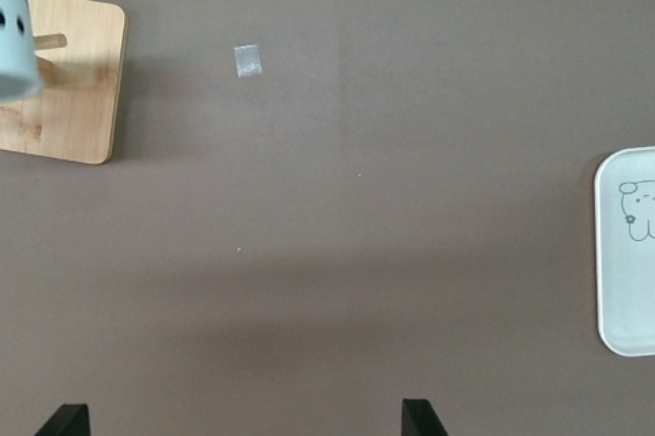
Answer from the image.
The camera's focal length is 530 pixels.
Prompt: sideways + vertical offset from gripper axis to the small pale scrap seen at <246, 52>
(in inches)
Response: left by 1.1 inches, up by 7.5 inches

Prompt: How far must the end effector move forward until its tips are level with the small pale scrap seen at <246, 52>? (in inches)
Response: 15.1 inches

